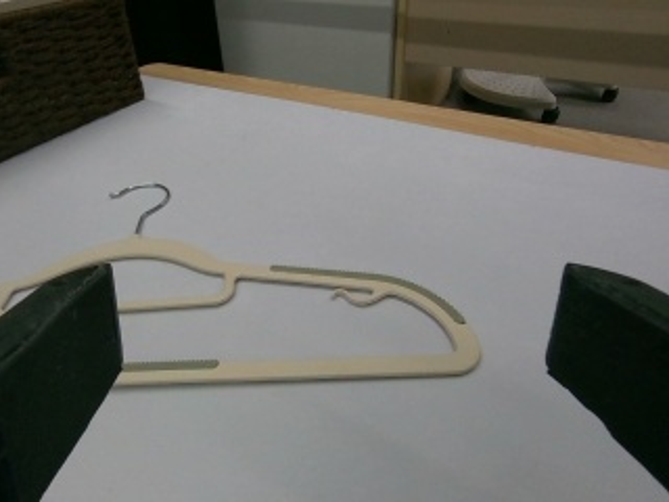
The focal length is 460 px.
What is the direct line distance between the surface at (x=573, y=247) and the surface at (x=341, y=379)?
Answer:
17.7 cm
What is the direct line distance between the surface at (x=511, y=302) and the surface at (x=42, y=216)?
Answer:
34.8 cm
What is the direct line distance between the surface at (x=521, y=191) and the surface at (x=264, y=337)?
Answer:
22.6 cm
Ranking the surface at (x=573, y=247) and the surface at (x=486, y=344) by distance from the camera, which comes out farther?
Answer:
The surface at (x=573, y=247)
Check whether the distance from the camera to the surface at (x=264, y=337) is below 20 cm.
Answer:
No
